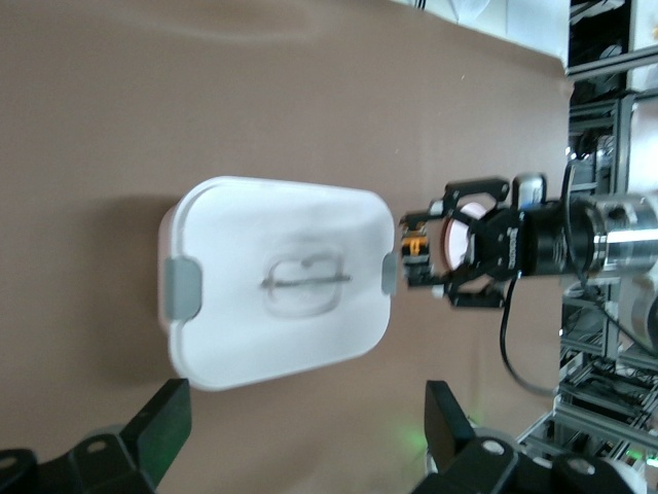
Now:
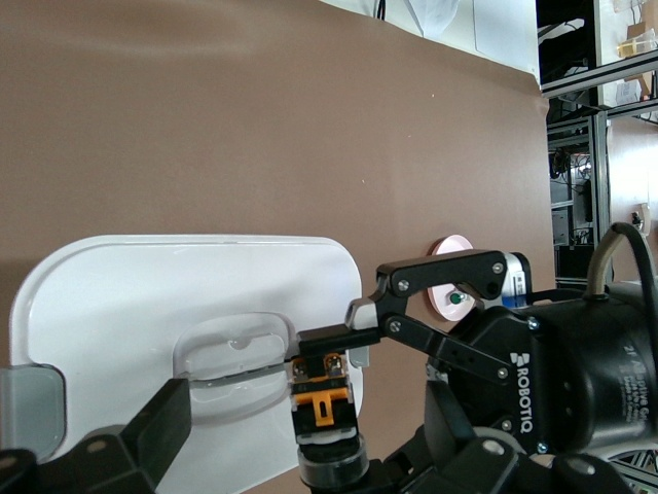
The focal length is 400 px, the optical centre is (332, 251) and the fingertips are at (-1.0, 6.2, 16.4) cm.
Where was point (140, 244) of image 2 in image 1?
[248, 184]
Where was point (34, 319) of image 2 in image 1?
[186, 229]
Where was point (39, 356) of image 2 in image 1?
[189, 253]
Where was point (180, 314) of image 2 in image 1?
[271, 236]
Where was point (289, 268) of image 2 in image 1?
[343, 211]
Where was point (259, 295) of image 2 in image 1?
[321, 230]
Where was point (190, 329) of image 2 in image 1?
[276, 249]
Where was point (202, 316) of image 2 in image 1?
[283, 240]
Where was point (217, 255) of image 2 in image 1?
[297, 197]
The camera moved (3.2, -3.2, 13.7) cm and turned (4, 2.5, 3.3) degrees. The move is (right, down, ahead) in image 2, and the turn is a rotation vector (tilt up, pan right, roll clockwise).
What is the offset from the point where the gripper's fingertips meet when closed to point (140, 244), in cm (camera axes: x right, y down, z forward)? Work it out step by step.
In image 1: (248, 184)
Lens distortion: small
Corrected for the turn = (248, 184) rotated by (-4, -2.5, -3.3) degrees = (227, 217)
Shift in x = 227 - 140 = 87 px
Pixels from centre = 227 - 332 = -105 px
Depth = (focal length * move right - pixels from centre * move ahead) / shift = (400 * 3.2 - (-105) * 13.7) / 87 = (1280 - (-1438.5)) / 87 = 2718.5 / 87 = 31.2 cm
Right of the camera = (x - centre x) * depth / focal length = (140 - 332) * 31.2 / 400 = -15.0 cm
Down from the camera = (y - centre y) * depth / focal length = (244 - 251) * 31.2 / 400 = -0.5 cm
From the fingertips = (right, down, depth) - fingertips = (-15.0, -0.5, 31.2) - (-1.0, 6.2, 16.4) = (-14.0, -6.7, 14.8) cm
Between the fingers? no
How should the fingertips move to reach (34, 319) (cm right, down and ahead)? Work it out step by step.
In image 1: (186, 229)
Lens distortion: small
Corrected for the turn = (186, 229) rotated by (-4, -2.5, -3.3) degrees = (166, 266)
Shift in x = 166 - 34 = 132 px
Pixels from centre = 166 - 332 = -166 px
Depth = (focal length * move right - pixels from centre * move ahead) / shift = (400 * 3.2 - (-166) * 13.7) / 132 = (1280 - (-2274.2)) / 132 = 3554.2 / 132 = 26.9 cm
Right of the camera ≈ -20.3 cm
Down from the camera ≈ 4.6 cm
From the fingertips = (right, down, depth) - fingertips = (-20.3, 4.6, 26.9) - (-1.0, 6.2, 16.4) = (-19.3, -1.6, 10.5) cm
Between the fingers? no
